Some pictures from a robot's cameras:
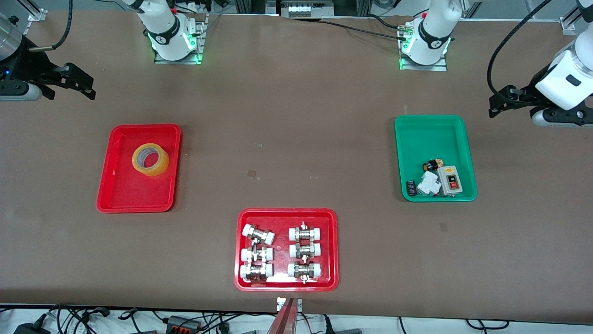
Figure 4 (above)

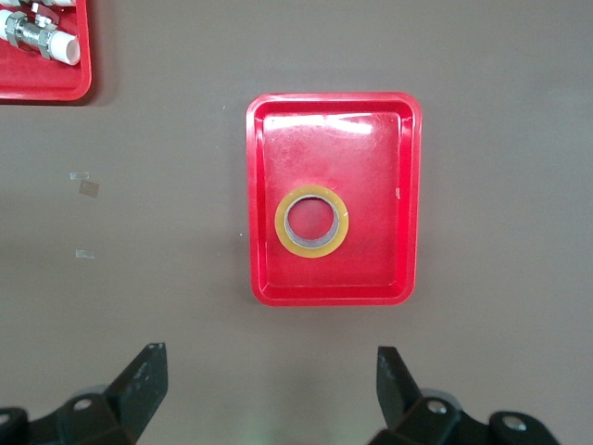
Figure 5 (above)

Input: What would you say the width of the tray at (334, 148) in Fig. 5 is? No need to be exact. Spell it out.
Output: two hundred sixty-seven millimetres
